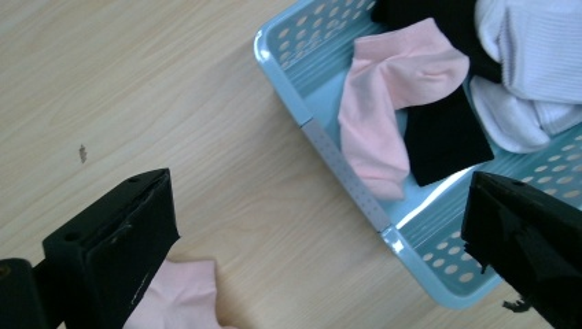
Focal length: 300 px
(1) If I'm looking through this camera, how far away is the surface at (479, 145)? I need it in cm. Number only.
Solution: 25.5
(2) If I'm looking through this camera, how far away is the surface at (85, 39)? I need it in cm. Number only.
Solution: 26.6
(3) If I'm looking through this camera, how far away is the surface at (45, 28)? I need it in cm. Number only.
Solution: 26.6
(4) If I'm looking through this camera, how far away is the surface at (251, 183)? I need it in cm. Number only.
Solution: 26.0
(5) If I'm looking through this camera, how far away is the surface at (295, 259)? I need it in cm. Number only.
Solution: 25.7
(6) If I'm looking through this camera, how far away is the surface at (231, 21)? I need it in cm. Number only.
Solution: 27.1
